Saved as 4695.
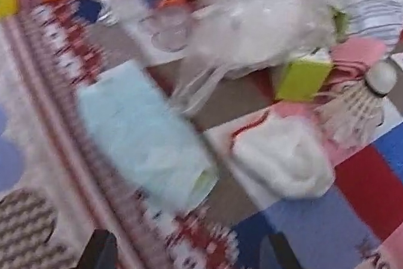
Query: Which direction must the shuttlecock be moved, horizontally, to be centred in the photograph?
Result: Left
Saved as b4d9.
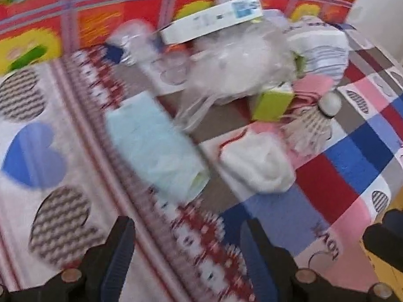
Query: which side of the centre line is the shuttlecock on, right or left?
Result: Right
